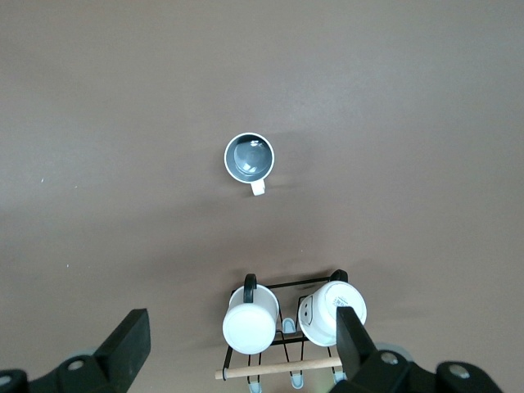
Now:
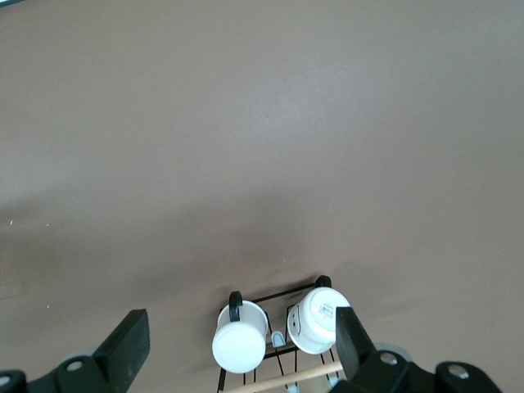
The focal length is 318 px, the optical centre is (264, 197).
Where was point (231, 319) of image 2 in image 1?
[244, 300]
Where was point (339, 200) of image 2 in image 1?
[365, 196]
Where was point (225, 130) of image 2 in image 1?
[259, 113]
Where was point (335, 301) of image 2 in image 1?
[350, 296]
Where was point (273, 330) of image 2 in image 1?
[285, 317]
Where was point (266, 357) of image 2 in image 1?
[274, 343]
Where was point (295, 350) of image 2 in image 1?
[303, 340]
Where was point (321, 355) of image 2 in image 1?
[328, 348]
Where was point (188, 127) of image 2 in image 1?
[223, 106]
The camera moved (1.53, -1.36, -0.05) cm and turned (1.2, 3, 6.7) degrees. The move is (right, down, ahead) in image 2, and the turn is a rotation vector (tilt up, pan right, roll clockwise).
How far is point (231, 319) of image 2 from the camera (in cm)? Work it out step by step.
Match in image 1: (244, 300)
Lens distortion: small
With the camera's turn undone = (244, 300) rotated by (-1.2, -3, -6.7) degrees = (240, 310)
Shift in x = 240 - 231 = 9 px, too small to triangulate
Depth: about 50.1 cm
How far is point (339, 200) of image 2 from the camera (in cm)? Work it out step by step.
Match in image 1: (365, 196)
Lens distortion: small
With the camera's turn undone = (365, 196) rotated by (-1.2, -3, -6.7) degrees = (347, 192)
Shift in x = 347 - 339 = 8 px, too small to triangulate
Depth: about 59.3 cm
